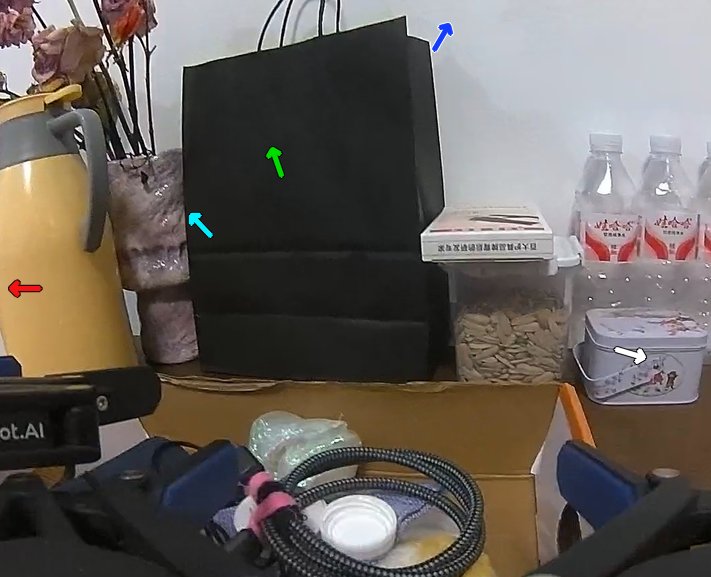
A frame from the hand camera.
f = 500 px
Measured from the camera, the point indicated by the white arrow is 36 cm away.
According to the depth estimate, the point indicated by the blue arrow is 47 cm from the camera.
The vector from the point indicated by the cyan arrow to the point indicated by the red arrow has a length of 20 cm.
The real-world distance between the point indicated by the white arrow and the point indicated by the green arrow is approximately 37 cm.
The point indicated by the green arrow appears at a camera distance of 45 cm.
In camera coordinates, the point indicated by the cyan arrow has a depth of 50 cm.
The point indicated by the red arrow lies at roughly 38 cm from the camera.
